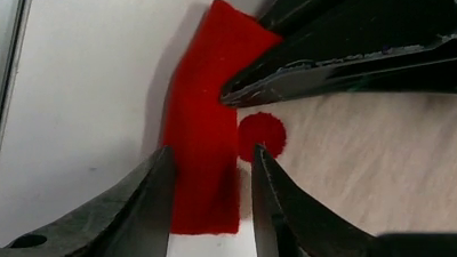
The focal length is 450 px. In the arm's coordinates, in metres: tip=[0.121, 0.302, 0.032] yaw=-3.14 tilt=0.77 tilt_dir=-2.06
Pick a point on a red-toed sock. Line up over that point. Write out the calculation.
Red-toed sock: at (201, 129)
Spot straight below the gripper: (198, 147)
Error right in the picture ≈ 0.001 m
Error up in the picture ≈ 0.006 m
Picture right, in the arm's axes = (cos(yaw), sin(yaw)) = (cos(-3.14), sin(-3.14)) = (-1.000, -0.002)
Picture up, in the arm's axes = (-sin(yaw), cos(yaw)) = (0.002, -1.000)
Move = error right × picture right + error up × picture up = 0.001 × (-1.000, -0.002) + 0.006 × (0.002, -1.000) = (-0.001, -0.006) m
Goal = tip + move = (0.121, 0.302) + (-0.001, -0.006) = (0.120, 0.296) m
Distance to move = √((-0.001)² + (-0.006)²) = 0.006 m
Lined up before moving (within 0.02 m)? 0.006 < 0.02, so yes
